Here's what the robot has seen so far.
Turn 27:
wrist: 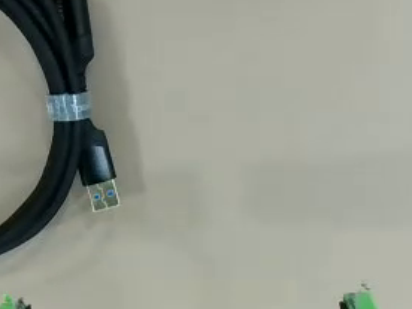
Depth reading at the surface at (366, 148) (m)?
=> Depth: 0.244 m.
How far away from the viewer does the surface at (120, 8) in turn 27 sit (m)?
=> Maybe 0.226 m.
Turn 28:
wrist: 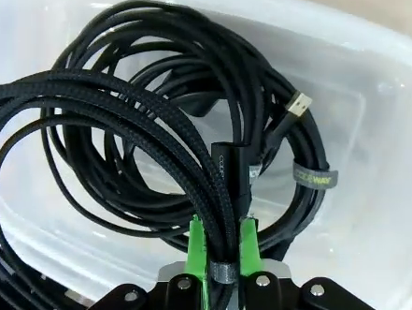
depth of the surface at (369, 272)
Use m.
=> Roughly 0.285 m.
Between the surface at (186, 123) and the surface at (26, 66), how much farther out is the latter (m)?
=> Just about 0.131 m.
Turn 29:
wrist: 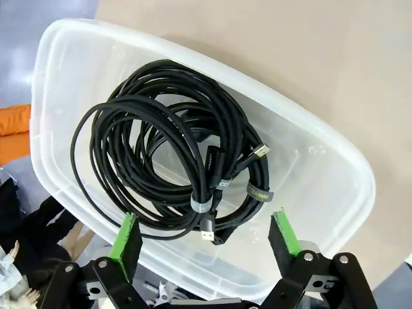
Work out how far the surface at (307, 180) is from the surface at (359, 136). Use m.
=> Roughly 0.083 m in a straight line.
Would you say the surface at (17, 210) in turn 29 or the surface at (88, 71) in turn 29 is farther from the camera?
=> The surface at (17, 210) in turn 29 sits farther back.
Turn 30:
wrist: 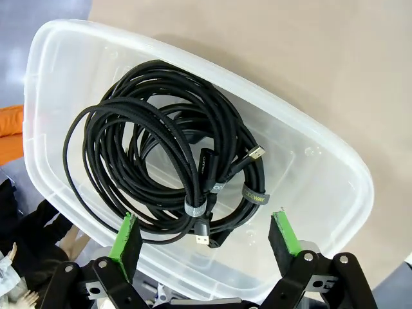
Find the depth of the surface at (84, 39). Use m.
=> 0.201 m.
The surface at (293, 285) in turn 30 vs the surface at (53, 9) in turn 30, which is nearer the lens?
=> Closer: the surface at (293, 285) in turn 30
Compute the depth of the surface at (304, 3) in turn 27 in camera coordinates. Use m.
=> It's 0.230 m away.
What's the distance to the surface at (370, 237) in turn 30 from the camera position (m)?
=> The camera is 0.260 m from the surface at (370, 237) in turn 30.
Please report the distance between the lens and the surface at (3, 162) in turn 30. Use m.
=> 0.882 m from the camera.
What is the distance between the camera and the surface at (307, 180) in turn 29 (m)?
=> It's about 0.265 m away.
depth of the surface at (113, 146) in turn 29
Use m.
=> The depth is 0.237 m.
